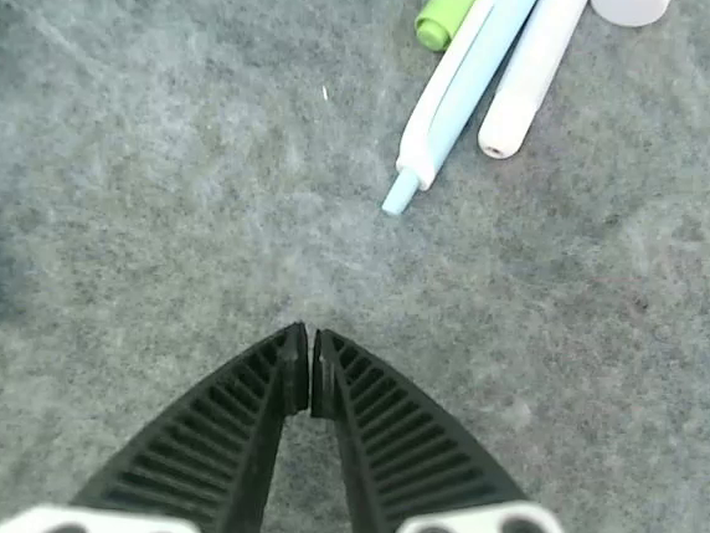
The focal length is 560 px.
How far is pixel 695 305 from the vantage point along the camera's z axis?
0.16 metres

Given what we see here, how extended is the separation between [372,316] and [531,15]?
0.09 metres

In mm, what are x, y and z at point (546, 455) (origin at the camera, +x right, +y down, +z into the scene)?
(49, 48, 145)

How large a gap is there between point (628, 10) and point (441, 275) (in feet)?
0.30

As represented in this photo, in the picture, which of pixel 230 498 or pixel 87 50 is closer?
pixel 230 498

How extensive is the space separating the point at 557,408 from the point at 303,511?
0.227 ft

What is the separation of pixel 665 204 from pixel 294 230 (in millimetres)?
103

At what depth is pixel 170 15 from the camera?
0.14 m

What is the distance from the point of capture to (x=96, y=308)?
129mm

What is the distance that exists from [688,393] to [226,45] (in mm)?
152

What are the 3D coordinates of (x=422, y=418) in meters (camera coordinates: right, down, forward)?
(0.012, 0.027, 0.100)

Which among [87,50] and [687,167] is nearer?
[87,50]

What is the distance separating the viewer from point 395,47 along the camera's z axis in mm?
145

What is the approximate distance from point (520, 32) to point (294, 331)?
0.10m

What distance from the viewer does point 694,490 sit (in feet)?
0.50

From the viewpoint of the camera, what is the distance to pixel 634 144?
15.5cm

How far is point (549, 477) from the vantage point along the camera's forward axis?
0.474 ft

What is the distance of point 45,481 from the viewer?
0.411 feet

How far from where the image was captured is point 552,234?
0.490ft

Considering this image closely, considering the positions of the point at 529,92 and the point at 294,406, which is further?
the point at 529,92

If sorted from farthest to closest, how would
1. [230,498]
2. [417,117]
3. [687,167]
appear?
[687,167]
[417,117]
[230,498]

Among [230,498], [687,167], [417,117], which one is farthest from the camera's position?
[687,167]

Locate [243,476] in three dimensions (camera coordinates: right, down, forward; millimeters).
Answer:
(-17, 33, 88)
